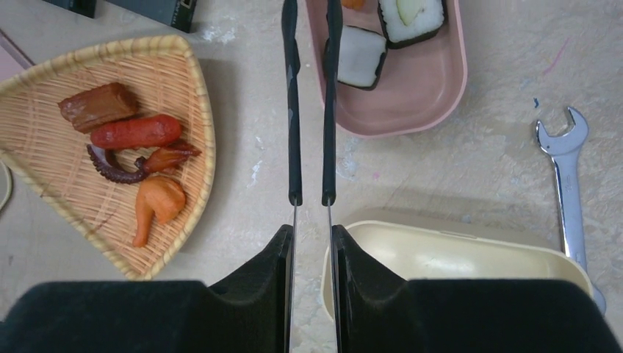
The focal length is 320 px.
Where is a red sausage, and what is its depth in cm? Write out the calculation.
Position in the image: (136, 132)
Edge pixels: (134, 118), (139, 147)
Size in pixels = sqrt((139 - 134)**2 + (147 - 118)**2) = 29 px
Actual size ~ 2.5 cm
Depth = focal length * actual size / size in pixels = 320 * 2.5 / 29 = 27.6 cm
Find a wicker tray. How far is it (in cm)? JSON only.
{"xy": [44, 162], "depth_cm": 31.2}
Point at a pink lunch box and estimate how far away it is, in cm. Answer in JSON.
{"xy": [433, 95], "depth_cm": 25.1}
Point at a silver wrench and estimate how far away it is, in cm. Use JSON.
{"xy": [567, 176], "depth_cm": 24.2}
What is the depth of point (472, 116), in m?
0.253
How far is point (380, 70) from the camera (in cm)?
23.6
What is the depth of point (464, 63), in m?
0.207
